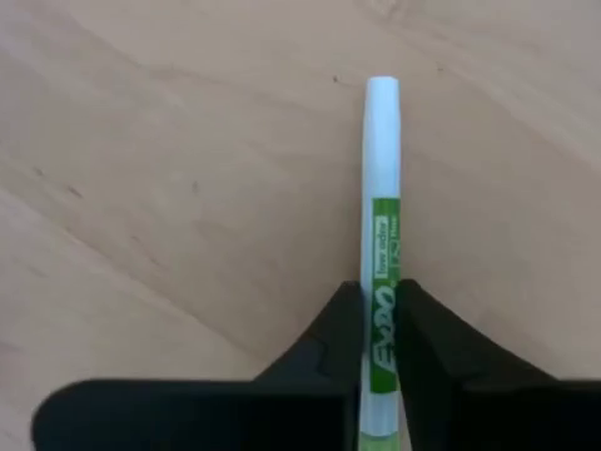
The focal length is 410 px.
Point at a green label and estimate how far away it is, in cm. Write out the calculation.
Position in the image: (385, 301)
Edges: (383, 392), (387, 198)
Apparent size = √((387 − 383)² + (392 − 198)²) = 194 px
Actual size ≈ 4.8 cm
Distance = focal length × actual size / apparent size = 410 × 4.8 / 194 = 10.1 cm
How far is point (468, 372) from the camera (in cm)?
6.0
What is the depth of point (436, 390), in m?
0.066
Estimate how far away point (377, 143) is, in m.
0.105
